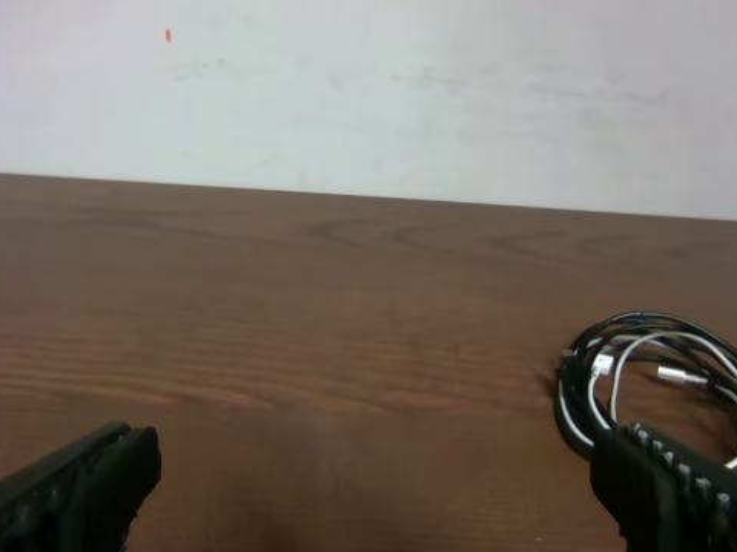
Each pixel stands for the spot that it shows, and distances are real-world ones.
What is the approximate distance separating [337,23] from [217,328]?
34.3 cm

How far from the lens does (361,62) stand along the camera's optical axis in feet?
1.76

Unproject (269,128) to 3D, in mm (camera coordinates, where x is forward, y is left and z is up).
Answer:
(572, 113, 169)

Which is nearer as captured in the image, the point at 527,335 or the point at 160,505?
the point at 160,505

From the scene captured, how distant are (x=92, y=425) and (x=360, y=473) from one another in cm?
16.0

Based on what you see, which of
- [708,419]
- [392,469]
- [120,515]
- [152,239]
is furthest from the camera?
[152,239]

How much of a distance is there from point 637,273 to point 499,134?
21.7 cm

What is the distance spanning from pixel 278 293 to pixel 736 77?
55.6cm

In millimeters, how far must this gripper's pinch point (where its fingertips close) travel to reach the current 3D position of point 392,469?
203

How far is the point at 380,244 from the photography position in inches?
20.00

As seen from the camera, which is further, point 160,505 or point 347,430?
point 347,430

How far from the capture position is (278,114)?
0.56m

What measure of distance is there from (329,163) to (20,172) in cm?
37.2

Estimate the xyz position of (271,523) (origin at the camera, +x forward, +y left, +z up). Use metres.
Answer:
(0.251, 0.049, -0.125)

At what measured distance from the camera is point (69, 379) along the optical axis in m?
0.33

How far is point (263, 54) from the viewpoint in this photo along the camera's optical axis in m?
0.53

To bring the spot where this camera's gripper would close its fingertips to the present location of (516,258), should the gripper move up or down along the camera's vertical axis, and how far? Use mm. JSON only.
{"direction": "up", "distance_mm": 52}

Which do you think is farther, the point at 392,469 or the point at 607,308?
the point at 607,308

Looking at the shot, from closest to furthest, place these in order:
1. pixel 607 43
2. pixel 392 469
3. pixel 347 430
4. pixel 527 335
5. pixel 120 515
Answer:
pixel 120 515
pixel 392 469
pixel 347 430
pixel 527 335
pixel 607 43

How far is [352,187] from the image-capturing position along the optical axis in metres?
0.61

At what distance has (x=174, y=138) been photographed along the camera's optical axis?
579 millimetres

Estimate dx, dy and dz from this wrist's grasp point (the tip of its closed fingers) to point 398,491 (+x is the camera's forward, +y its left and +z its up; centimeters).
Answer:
(17.5, -1.5, -8.4)

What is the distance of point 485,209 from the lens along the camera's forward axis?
60.4cm

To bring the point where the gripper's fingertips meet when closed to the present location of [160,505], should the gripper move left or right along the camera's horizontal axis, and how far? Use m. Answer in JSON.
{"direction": "left", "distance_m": 0.107}

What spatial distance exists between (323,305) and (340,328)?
33mm

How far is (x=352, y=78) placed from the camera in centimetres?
54.5

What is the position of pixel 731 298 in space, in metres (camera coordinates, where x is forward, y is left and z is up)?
(0.467, -0.348, -0.021)
